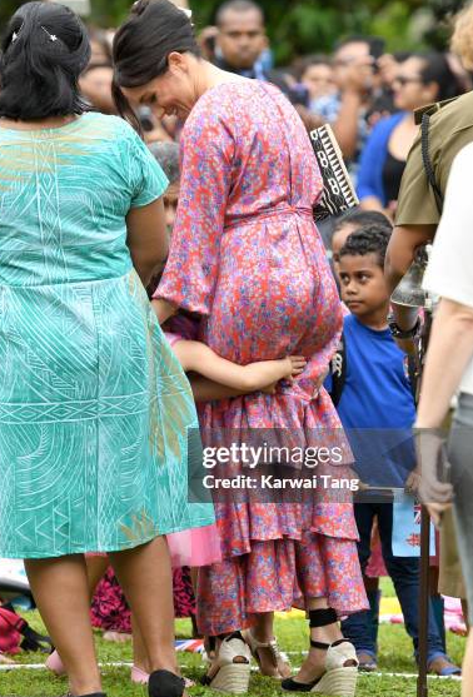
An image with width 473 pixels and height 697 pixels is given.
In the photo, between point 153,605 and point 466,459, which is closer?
point 466,459

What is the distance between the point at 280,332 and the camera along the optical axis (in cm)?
991

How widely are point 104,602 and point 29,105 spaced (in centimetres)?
394

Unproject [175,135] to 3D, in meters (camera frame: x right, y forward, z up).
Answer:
(-0.36, 18.92, 1.26)

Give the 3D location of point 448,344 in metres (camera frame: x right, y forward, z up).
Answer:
(0.45, 6.78, 0.01)

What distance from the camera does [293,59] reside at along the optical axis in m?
34.9

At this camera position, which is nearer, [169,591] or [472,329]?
[472,329]

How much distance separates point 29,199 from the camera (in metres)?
8.96

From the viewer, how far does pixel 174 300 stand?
9828 mm

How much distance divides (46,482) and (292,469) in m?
0.98

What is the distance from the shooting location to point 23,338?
896 centimetres

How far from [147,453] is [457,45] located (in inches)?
97.4

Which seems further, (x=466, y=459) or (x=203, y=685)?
(x=203, y=685)

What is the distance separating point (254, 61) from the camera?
19541 mm

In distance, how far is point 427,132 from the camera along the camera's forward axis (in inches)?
353

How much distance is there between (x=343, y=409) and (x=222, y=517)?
1.99 m

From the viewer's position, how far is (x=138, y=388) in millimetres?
9235

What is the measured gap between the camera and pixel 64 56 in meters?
9.06

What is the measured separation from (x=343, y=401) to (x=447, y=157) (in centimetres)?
313

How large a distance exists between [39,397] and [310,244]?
1.42 metres

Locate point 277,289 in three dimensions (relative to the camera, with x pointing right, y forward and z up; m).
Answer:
(0.12, 9.79, 0.18)
